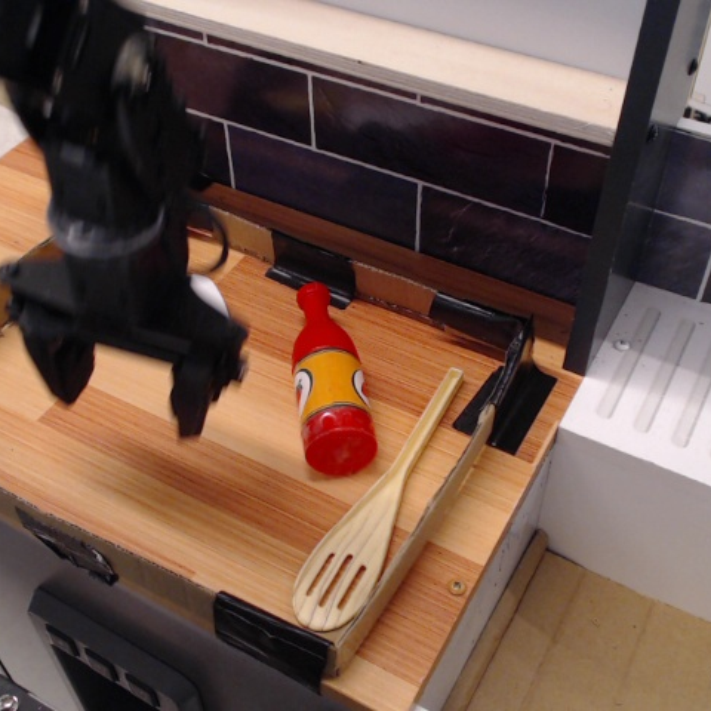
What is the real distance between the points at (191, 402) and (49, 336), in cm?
6.2
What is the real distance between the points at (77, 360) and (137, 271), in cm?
9.0
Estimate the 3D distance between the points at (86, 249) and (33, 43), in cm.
9.0
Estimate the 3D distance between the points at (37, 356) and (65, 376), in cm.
1.8
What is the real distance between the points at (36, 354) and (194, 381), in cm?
7.2
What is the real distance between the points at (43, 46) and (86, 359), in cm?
19.3
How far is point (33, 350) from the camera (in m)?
0.37
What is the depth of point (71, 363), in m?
0.39
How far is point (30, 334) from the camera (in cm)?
36.0
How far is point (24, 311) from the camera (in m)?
0.36
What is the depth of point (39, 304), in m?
0.36
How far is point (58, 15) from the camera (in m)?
0.23
